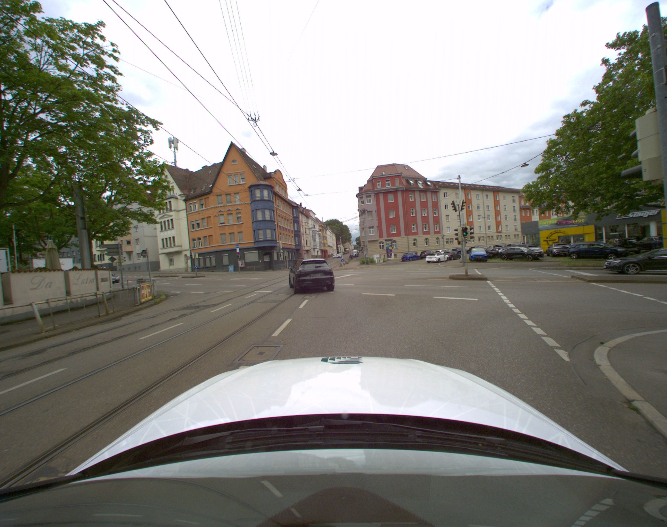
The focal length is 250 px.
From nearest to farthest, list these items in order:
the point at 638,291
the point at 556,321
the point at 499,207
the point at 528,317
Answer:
the point at 556,321, the point at 528,317, the point at 638,291, the point at 499,207

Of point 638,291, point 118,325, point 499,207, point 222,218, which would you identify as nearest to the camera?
point 118,325

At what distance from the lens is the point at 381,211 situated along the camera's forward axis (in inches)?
2104

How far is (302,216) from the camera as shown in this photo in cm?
6900

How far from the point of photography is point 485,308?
24.3 feet

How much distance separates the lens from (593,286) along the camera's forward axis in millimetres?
10652

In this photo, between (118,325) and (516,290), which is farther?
(516,290)

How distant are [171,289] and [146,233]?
43578 millimetres

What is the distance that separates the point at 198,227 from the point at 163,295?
33.1 metres

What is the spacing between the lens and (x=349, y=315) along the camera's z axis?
7.02m

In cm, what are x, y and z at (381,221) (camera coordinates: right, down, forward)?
(934, -847, 5351)

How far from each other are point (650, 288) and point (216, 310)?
16639 millimetres

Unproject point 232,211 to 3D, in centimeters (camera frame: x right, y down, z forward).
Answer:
(-1813, -851, 4281)

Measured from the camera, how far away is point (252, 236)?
1678 inches

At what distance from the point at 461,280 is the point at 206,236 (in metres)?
43.5

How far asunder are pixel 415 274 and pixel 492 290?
8235 millimetres

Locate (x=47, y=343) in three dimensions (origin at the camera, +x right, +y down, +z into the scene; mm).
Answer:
(-7204, 2000, 6184)

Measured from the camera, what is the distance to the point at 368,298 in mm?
9762

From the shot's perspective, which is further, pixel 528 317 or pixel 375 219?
pixel 375 219

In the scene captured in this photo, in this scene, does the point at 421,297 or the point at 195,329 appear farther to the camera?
the point at 421,297

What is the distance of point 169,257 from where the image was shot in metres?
49.9

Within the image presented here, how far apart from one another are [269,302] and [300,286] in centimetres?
175

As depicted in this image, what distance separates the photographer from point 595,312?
6.78 m
